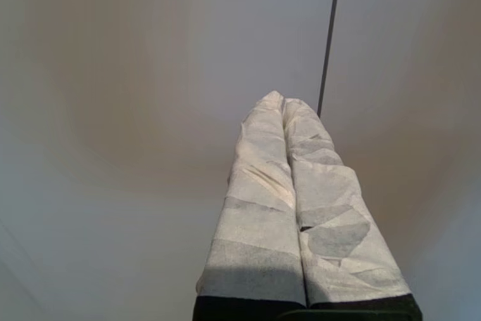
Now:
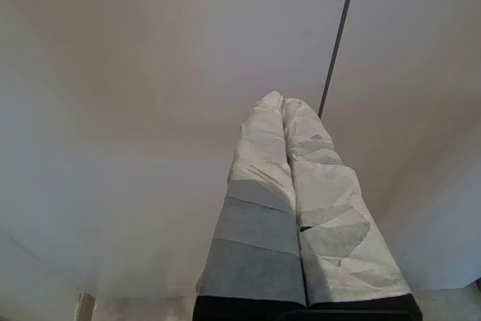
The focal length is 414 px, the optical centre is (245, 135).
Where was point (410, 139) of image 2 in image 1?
[395, 179]
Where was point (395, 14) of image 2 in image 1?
[368, 66]
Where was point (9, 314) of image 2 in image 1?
out of view
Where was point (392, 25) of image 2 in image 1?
[366, 75]
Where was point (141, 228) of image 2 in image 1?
[150, 275]
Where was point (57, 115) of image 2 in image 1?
[85, 157]
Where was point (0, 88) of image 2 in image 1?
[39, 133]
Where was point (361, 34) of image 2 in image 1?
[341, 83]
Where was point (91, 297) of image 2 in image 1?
out of view
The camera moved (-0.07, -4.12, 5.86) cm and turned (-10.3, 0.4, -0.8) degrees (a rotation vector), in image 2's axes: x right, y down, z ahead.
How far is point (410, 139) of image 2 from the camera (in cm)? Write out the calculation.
In image 1: (395, 179)
Lens distortion: small
With the camera's turn undone = (395, 179) rotated by (10.3, -0.4, 0.8) degrees = (391, 106)
Shift in y = 106 − 139 = -33 px
Pixels from centre = 106 − 135 = -29 px
Depth = (focal length × move down − pixels from centre × move ahead) ÷ shift = (414 × (-4.12) − (-29) × 5.86) ÷ (-33) = (-1705.68 − (-169.94)) ÷ (-33) = -1535.74 ÷ (-33) = 46.5 cm
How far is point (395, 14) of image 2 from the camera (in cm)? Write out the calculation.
In image 1: (368, 66)
Lens distortion: small
With the camera's turn undone = (368, 66) rotated by (10.3, -0.4, 0.8) degrees = (372, -12)
Shift in y = -12 − 14 = -26 px
Pixels from centre = -12 − 135 = -147 px
Depth = (focal length × move down − pixels from centre × move ahead) ÷ shift = (414 × (-4.12) − (-147) × 5.86) ÷ (-26) = (-1705.68 − (-861.42)) ÷ (-26) = -844.26 ÷ (-26) = 32.5 cm
